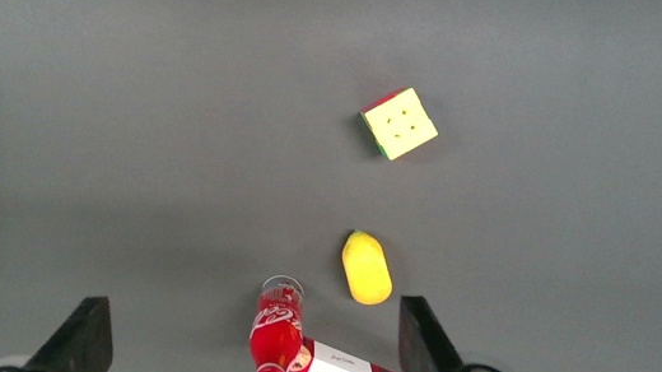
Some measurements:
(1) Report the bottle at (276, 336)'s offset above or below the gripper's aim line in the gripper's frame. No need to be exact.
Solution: 7in down
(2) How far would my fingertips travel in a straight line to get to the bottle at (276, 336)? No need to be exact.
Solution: 13in
